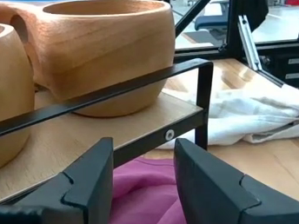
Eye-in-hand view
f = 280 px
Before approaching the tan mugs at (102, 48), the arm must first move 2 centimeters to the left and 3 centimeters up.
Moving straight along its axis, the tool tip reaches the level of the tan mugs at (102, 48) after 5 centimeters.
